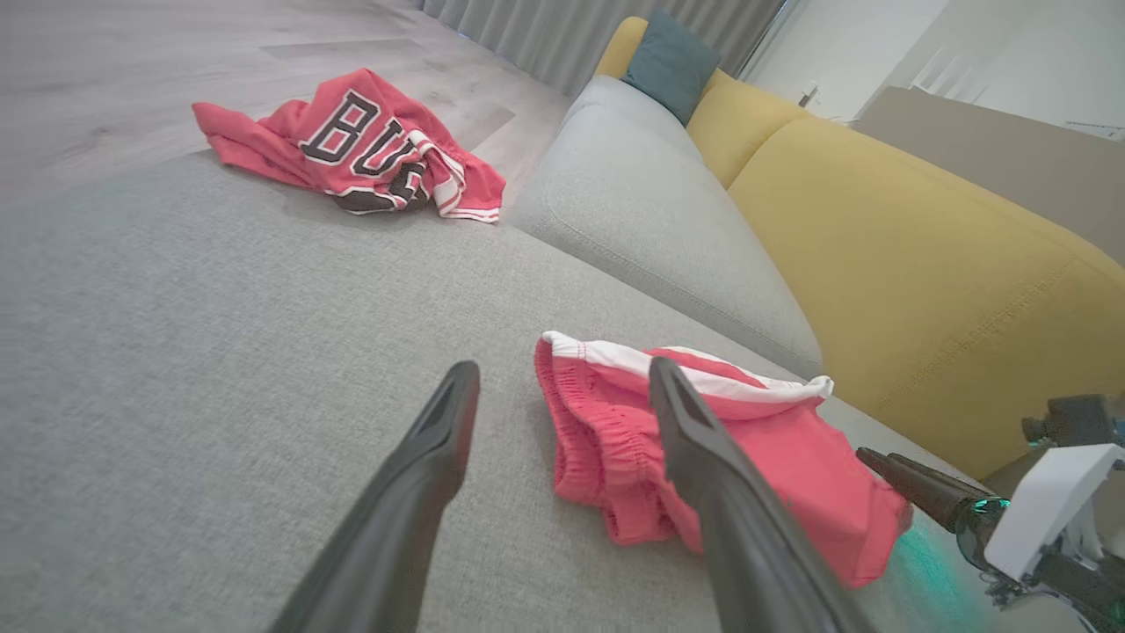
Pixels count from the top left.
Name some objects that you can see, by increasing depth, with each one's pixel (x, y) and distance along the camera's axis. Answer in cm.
1. red jersey: [359, 141]; 29.7 cm
2. gray yellow sofa: [941, 308]; 60.5 cm
3. dark teal pillow: [671, 65]; 234.2 cm
4. gray curtain: [561, 43]; 316.6 cm

